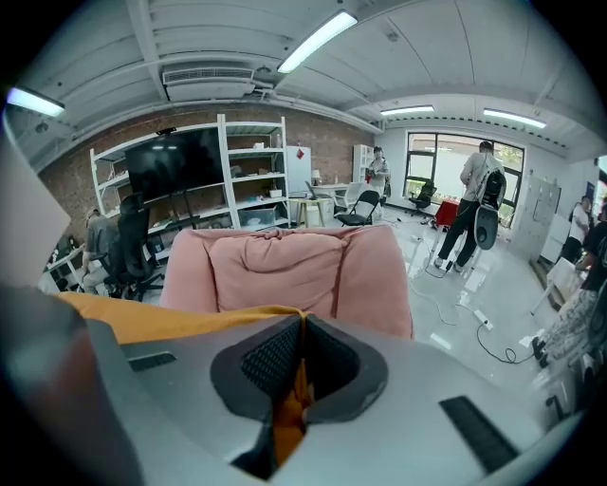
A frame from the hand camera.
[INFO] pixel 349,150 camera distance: 3662 millimeters
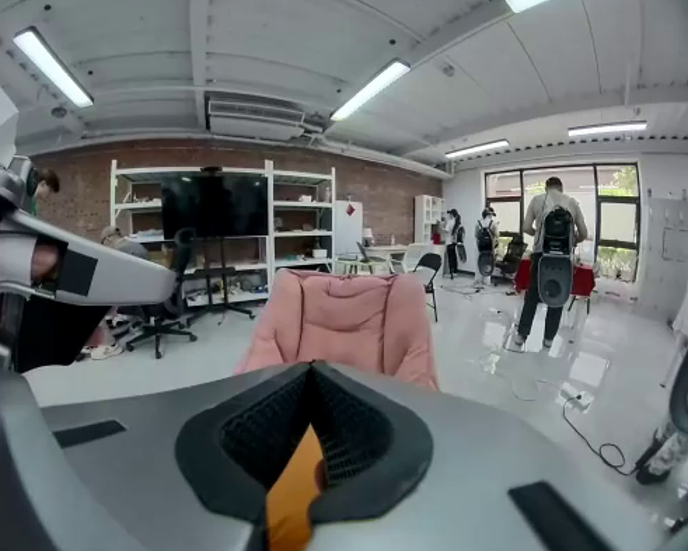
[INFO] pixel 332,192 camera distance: 3037 millimeters
